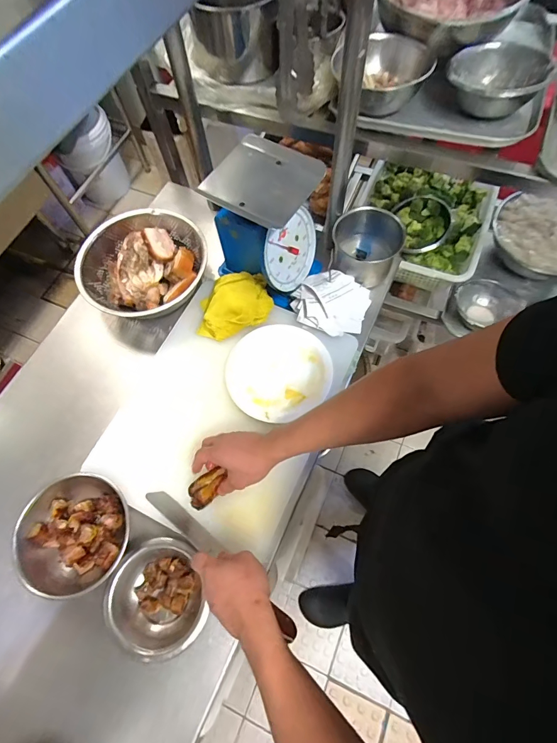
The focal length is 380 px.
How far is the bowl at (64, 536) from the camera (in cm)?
58.8
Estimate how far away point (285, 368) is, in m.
0.68
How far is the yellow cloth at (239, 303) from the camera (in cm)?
72.8
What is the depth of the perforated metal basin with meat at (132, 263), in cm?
76.1
